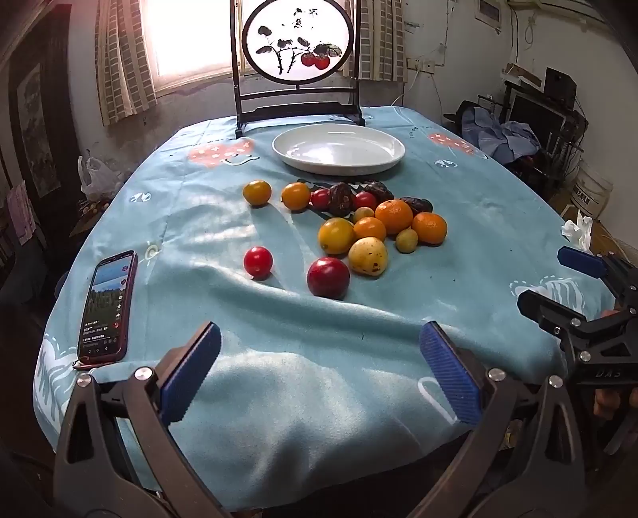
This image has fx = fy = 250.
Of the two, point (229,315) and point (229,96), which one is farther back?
point (229,96)
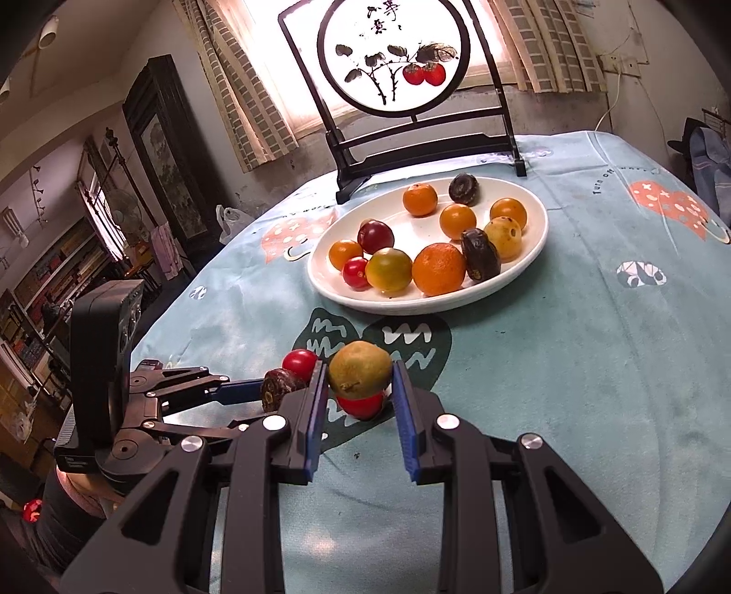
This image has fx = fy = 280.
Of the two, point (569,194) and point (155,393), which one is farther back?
point (569,194)
